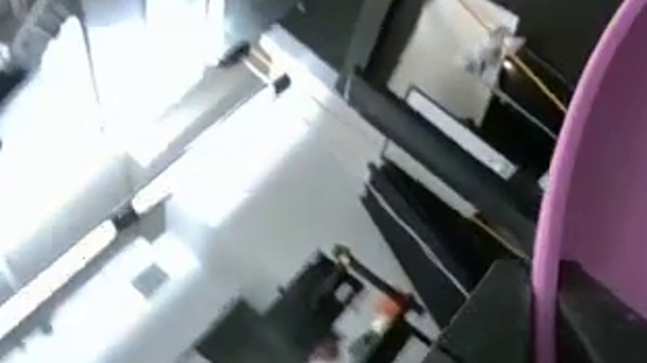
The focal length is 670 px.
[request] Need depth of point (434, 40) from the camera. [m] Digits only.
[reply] 3.824
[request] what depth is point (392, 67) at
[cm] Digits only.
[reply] 406.1
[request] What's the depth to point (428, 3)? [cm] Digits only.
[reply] 370.6
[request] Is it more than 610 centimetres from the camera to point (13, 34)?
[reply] nope
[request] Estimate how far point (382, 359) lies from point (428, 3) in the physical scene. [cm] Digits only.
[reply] 194.0
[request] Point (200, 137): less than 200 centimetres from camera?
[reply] nope
